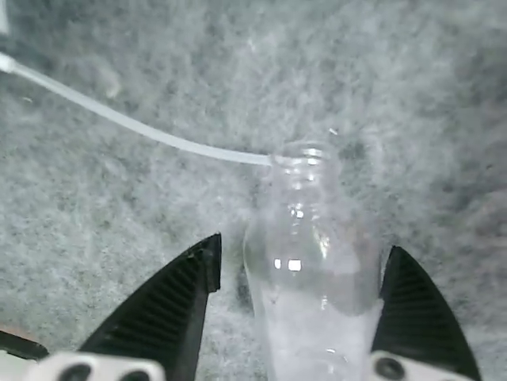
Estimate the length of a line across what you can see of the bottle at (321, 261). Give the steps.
Physical size ≈ 4.8 cm
Opposite edges: (245, 261), (379, 261)
Size in pixels = 379 − 245 = 134 px
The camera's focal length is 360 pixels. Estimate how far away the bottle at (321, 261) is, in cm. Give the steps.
Distance = focal length × physical size ÷ size in pixels = 360 × 4.8 ÷ 134 = 12.9 cm
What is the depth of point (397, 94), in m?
0.11
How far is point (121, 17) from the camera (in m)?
0.10
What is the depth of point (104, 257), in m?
0.15
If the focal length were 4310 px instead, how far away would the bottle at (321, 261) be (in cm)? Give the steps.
Distance = focal length × physical size ÷ size in pixels = 4310 × 4.8 ÷ 134 = 154.4 cm
